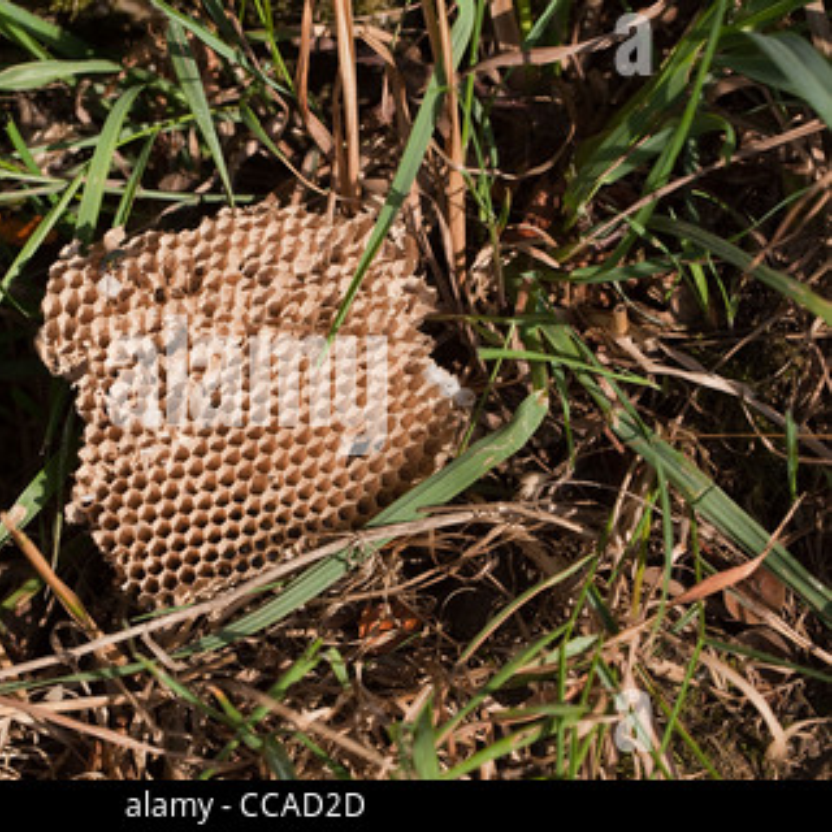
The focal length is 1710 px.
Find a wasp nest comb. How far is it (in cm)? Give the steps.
Pixel: (243, 391)
Edge pixels: (76, 479), (430, 297)
Size in the image = √((430 - 76)² + (479 - 297)²) = 398 px
True size ≈ 8.2 cm
Distance from the camera = focal length × true size / size in the image = 1710 × 8.2 / 398 = 35.2 cm
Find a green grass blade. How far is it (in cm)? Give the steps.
Pixel: (393, 513)
Edge pixels: (188, 651), (547, 406)
Size in the image = √((547 - 188)² + (651 - 406)²) = 435 px
True size ≈ 8.9 cm
Distance from the camera = focal length × true size / size in the image = 1710 × 8.9 / 435 = 35.0 cm
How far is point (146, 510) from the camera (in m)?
0.356
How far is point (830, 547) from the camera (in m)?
0.365
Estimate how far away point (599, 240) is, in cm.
36.5
